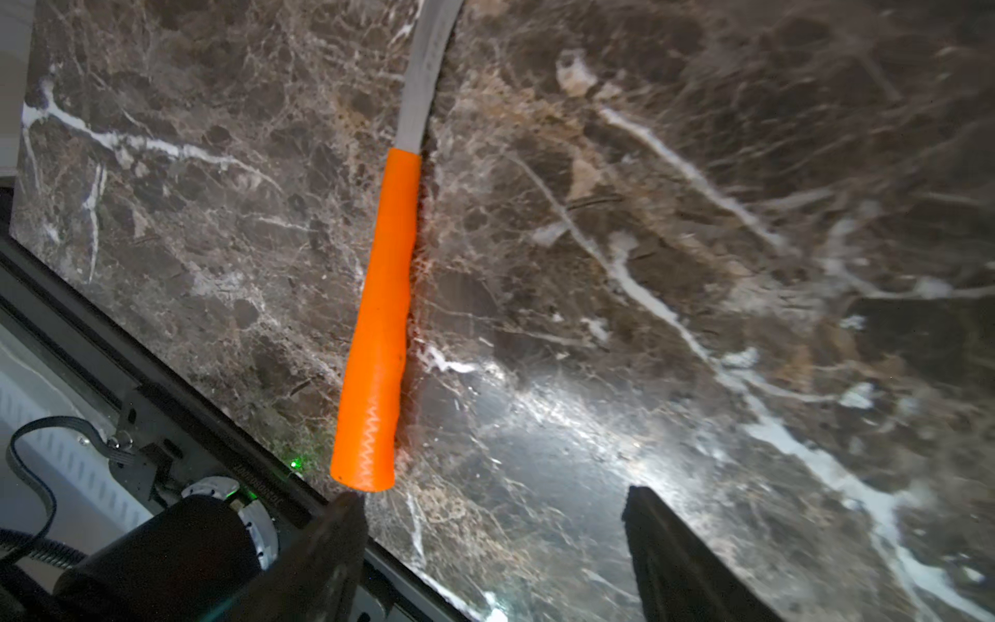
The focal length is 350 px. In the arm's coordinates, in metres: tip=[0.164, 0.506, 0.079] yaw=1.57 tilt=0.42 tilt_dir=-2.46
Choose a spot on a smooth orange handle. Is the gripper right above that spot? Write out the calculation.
Smooth orange handle: at (374, 368)
Where the gripper would land: (538, 410)
Gap right in the image ≈ -0.070 m
Gap up in the image ≈ 0.018 m
Image right, in the arm's axes = (cos(yaw), sin(yaw)) = (cos(1.57), sin(1.57)) = (0.001, 1.000)
Image up, in the arm's axes = (-sin(yaw), cos(yaw)) = (-1.000, 0.001)
Move = gap right × image right + gap up × image up = -0.070 × (0.001, 1.000) + 0.018 × (-1.000, 0.001) = (-0.018, -0.070) m
Goal = tip + move = (0.164, 0.506) + (-0.018, -0.070) = (0.146, 0.436) m
Distance to move = √((-0.018)² + (-0.070)²) = 0.072 m
Lined up (within 0.02 m)? 0.072 ≥ 0.02, so no
